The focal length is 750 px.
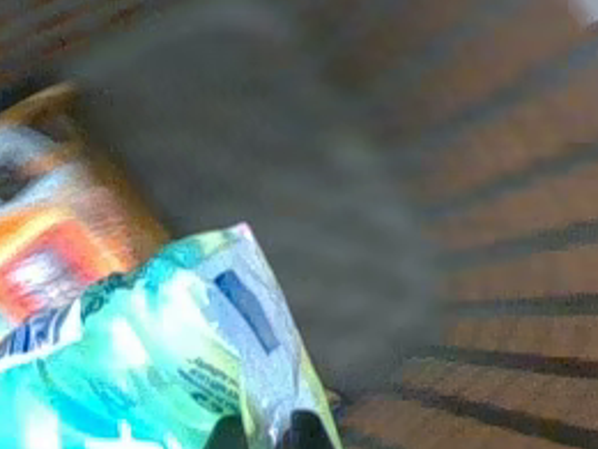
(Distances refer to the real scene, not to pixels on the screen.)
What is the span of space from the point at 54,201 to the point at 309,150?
14.4 centimetres

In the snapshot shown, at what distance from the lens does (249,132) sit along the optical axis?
1.328 feet

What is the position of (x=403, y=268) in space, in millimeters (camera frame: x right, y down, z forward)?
(58, 24, 418)

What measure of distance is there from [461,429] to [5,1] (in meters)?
0.248

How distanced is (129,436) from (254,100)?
1.037 feet

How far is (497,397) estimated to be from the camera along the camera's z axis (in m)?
0.315

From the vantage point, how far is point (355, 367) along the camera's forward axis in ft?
1.309

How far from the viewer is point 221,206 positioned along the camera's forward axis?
0.394 metres

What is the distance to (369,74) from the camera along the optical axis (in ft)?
1.284

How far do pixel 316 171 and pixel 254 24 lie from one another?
88 millimetres

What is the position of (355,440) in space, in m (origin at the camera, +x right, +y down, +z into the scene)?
(0.026, 0.101, 0.355)

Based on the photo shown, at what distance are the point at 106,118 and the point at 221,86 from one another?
6.5cm

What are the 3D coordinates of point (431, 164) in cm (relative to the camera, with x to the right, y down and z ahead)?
(6.9, -3.2, 39.1)

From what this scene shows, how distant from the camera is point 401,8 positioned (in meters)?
0.350

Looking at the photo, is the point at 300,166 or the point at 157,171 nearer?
the point at 157,171

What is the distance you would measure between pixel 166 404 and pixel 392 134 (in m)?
0.314

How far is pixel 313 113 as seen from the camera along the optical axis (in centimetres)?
41.6

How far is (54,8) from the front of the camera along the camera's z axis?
307mm

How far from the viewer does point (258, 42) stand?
0.411 metres
